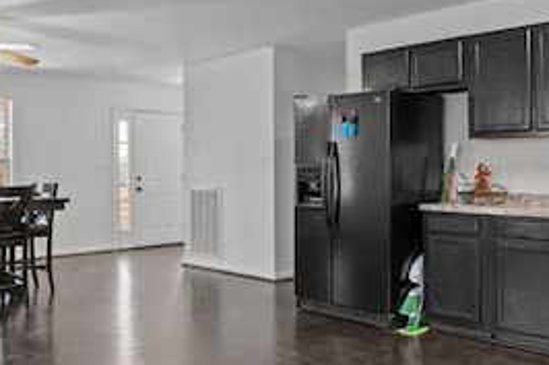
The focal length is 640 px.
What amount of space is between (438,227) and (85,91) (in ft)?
18.6

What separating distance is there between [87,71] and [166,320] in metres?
4.39

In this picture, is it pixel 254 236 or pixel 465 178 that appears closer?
pixel 465 178

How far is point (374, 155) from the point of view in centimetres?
496

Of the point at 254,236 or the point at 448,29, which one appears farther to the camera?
the point at 254,236

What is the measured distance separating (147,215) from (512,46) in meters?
6.04

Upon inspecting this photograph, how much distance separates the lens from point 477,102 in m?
4.86

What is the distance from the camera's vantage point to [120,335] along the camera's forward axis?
445cm

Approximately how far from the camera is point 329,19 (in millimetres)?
5680

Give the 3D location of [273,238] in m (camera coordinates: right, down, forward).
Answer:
(-0.04, 0.59, 6.86)

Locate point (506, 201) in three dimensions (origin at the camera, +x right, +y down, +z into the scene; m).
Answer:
(1.65, 0.14, 5.00)

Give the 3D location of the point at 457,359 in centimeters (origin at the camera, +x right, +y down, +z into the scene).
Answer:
(109, 109, 416)

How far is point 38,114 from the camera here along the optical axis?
8229 millimetres

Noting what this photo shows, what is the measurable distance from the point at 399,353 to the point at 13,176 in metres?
5.73

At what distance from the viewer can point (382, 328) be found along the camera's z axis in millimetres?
4917

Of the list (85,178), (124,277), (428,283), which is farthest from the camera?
(85,178)

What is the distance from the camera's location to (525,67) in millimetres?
4638

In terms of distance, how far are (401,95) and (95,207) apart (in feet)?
17.3

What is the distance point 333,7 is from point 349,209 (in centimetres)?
162

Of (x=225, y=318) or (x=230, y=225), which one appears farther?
(x=230, y=225)

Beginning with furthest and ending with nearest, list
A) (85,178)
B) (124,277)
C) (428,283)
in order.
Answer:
(85,178)
(124,277)
(428,283)

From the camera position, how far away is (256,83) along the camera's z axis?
704 cm

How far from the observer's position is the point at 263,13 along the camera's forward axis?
17.8 ft
